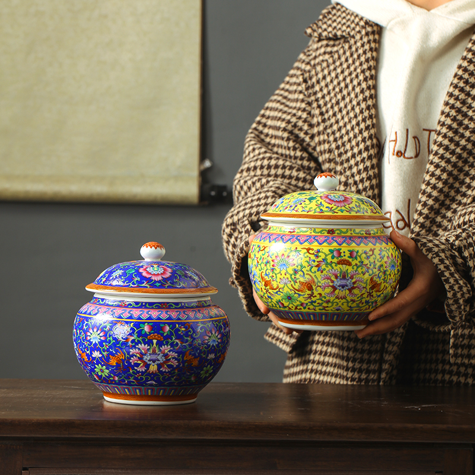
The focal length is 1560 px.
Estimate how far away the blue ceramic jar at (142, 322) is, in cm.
206.8
